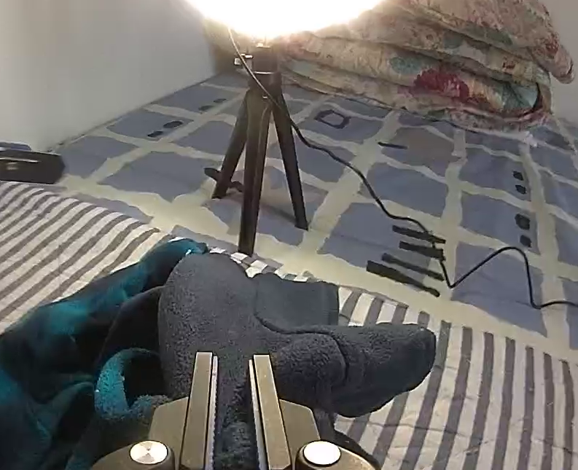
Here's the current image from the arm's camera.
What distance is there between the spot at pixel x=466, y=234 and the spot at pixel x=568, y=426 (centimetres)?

27.7 cm

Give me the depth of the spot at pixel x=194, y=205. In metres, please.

0.495 m

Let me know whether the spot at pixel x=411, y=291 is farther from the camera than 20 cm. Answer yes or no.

yes

